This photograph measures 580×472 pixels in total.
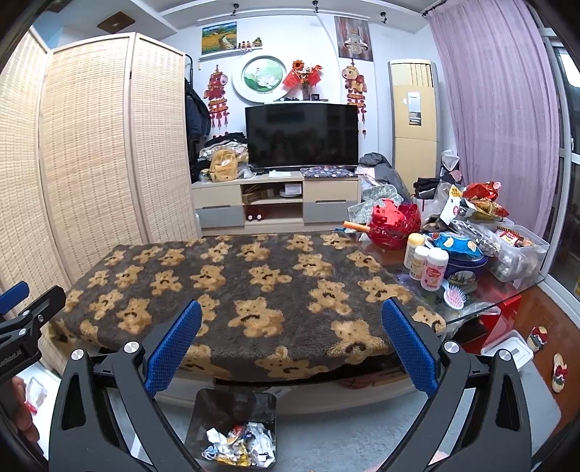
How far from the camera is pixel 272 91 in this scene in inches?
74.57

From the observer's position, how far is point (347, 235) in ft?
2.68

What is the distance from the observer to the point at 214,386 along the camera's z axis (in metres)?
0.45

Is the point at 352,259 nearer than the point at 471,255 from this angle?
No

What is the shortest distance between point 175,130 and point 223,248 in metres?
0.89

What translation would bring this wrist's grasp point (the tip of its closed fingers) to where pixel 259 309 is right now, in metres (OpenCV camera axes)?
(-0.067, 0.118, 0.343)

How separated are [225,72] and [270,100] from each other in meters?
0.61

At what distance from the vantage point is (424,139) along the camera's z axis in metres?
1.61

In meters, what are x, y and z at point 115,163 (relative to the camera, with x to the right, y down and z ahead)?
(-0.788, -0.341, 0.744)

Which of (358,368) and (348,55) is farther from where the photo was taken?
(348,55)

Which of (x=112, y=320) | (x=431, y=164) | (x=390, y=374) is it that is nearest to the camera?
(x=112, y=320)

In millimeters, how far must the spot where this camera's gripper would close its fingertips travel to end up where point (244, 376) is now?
373

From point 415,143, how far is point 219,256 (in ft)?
6.33

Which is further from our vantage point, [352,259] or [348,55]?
[348,55]

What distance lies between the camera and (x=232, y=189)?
1769 mm

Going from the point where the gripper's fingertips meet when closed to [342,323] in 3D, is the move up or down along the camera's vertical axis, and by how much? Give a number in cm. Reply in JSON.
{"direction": "down", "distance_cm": 13.4}

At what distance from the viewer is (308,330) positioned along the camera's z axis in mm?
409

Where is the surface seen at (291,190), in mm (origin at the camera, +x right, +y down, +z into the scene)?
(23, -404, 1828)

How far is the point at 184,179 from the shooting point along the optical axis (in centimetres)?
126.0

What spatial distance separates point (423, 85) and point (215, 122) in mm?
2080

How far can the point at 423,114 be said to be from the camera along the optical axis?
1511 millimetres

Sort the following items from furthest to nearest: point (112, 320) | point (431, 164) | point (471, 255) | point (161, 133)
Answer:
point (431, 164) > point (161, 133) > point (471, 255) > point (112, 320)

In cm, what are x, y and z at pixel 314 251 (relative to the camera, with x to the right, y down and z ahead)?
(8.0, 4.2, 71.4)

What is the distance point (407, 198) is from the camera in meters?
1.76

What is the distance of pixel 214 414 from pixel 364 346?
35.9cm

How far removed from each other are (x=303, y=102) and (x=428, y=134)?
1.20 metres

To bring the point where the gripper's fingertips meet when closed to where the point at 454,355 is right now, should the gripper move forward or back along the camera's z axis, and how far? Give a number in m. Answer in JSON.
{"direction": "back", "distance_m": 0.070}
